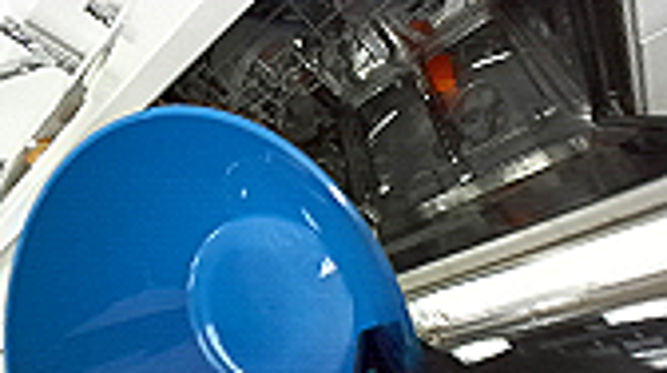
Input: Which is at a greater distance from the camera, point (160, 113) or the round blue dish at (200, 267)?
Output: round blue dish at (200, 267)
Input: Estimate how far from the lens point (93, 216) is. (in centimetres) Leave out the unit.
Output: 16
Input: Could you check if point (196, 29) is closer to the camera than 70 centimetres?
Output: Yes.
